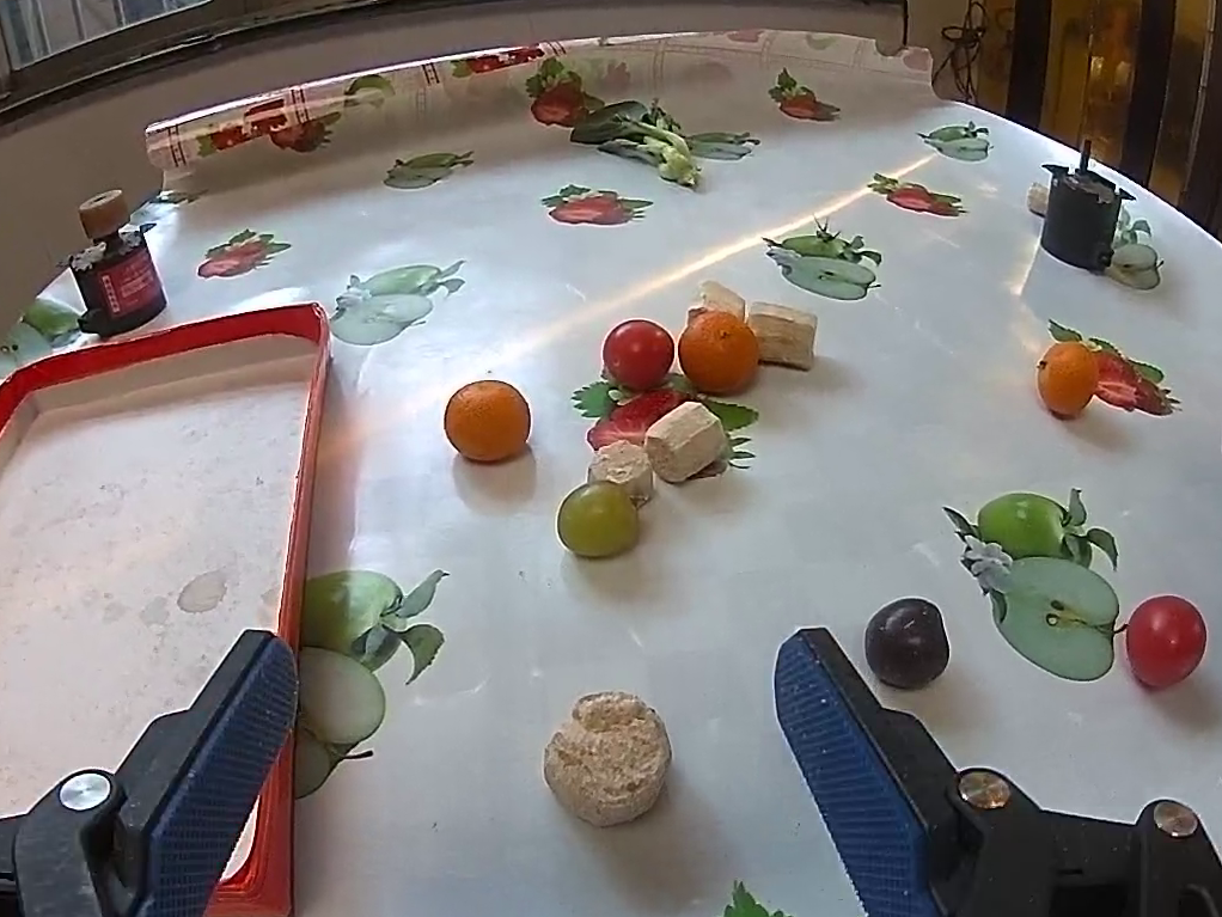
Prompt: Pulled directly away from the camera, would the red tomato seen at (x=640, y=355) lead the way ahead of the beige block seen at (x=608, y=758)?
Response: Yes

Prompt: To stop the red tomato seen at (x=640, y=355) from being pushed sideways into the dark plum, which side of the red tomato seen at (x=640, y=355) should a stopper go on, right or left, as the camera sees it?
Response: Right

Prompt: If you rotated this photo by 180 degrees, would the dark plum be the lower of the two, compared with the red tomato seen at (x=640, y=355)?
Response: No

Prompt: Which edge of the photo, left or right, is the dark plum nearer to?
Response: Right

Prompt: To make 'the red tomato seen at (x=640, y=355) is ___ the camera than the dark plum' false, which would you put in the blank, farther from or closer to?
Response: Closer to

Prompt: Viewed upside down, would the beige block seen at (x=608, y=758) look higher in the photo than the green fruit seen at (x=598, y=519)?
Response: Yes

